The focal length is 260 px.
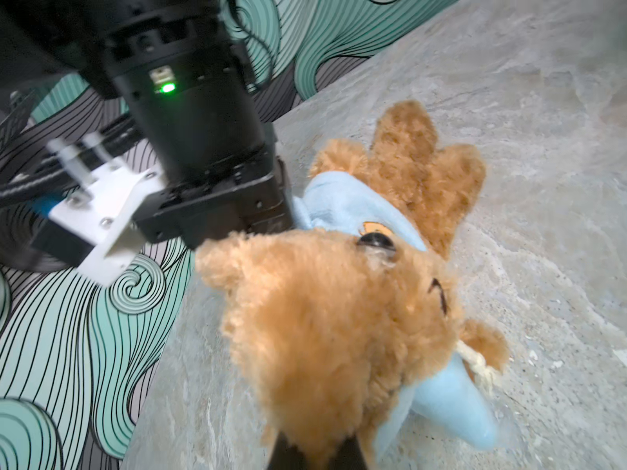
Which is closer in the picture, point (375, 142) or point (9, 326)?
point (375, 142)

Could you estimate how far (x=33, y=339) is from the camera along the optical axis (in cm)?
41.9

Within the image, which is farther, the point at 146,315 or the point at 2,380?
the point at 146,315

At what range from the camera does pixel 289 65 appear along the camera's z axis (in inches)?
25.08

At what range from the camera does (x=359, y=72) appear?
0.520 metres

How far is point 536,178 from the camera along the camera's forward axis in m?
0.240

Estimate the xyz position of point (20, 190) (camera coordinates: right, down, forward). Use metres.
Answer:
(-0.150, -0.021, 0.134)

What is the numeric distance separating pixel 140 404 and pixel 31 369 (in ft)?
0.601

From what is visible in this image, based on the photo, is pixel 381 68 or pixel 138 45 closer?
pixel 138 45

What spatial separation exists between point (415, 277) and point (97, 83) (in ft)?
0.529

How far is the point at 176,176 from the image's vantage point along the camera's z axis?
12.3 cm

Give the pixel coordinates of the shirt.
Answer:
[348,195]

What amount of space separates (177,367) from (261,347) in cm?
48.5

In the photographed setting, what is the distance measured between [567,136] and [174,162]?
12.49 inches

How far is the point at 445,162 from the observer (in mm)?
226

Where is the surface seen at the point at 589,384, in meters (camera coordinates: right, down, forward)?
(0.175, 0.088, 0.165)

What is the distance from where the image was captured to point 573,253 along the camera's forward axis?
0.655ft

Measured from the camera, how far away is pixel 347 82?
529 millimetres
